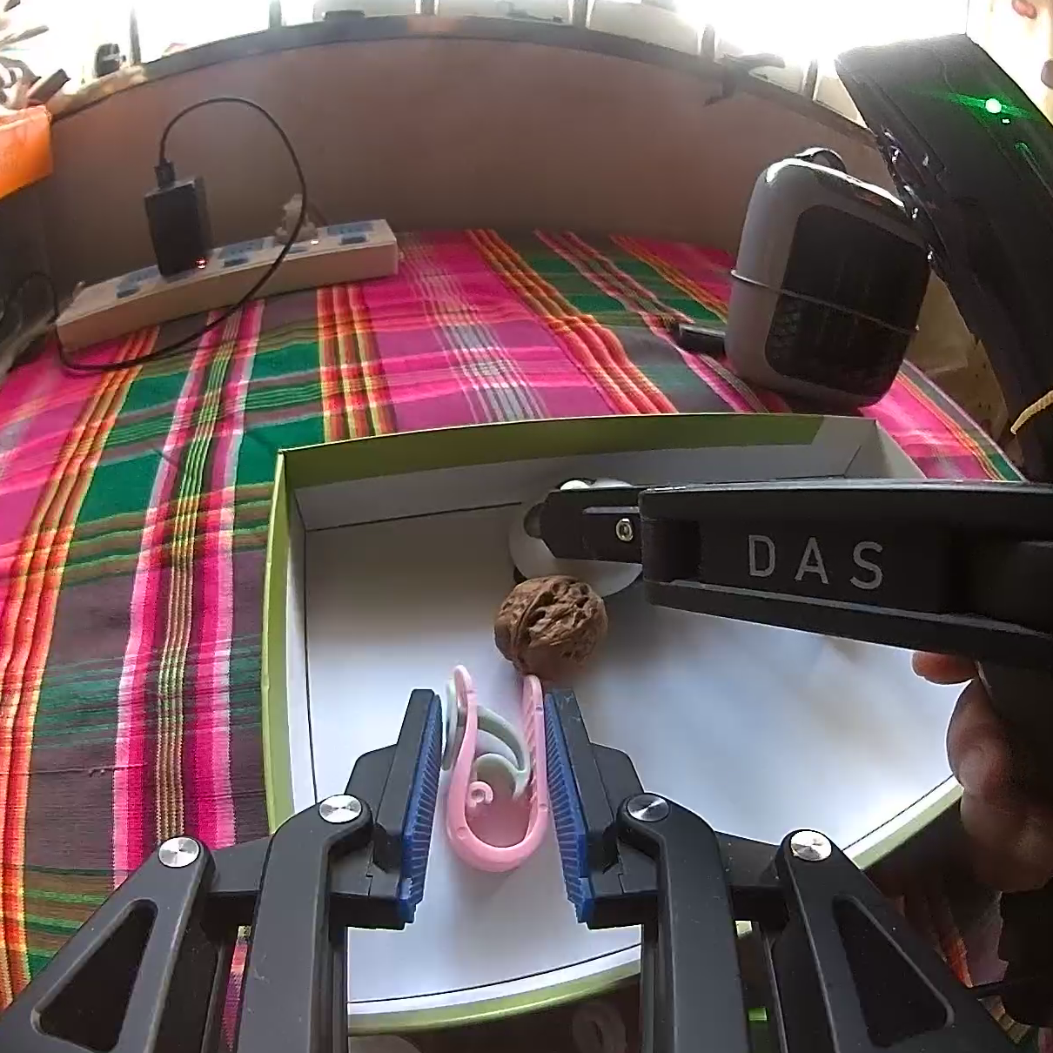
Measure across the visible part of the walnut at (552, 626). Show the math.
Physical size ~ 2.6 cm
Edge pixels: (514, 588), (585, 659)
Apparent size = sqrt((585 - 514)**2 + (659 - 588)**2) = 100 px
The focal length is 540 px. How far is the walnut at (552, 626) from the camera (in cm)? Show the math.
Distance = focal length * physical size / apparent size = 540 * 2.6 / 100 = 14.0 cm
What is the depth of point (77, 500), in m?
0.178
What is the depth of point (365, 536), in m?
0.171
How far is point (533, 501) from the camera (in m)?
0.161
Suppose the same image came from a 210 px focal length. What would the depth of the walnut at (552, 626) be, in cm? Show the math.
Distance = focal length * physical size / apparent size = 210 * 2.6 / 100 = 5.5 cm
